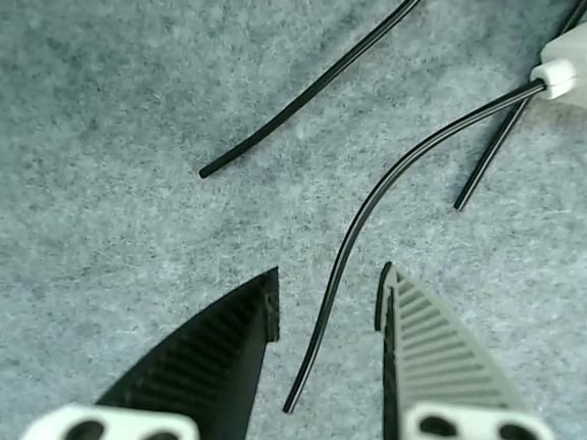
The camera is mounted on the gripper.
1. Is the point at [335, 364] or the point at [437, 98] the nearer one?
point at [437, 98]
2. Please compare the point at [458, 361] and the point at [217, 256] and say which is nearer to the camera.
point at [458, 361]
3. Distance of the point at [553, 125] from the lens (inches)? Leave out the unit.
6
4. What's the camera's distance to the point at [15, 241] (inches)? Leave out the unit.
7
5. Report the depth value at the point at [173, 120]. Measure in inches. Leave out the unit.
6
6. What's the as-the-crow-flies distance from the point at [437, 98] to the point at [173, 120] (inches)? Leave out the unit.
4
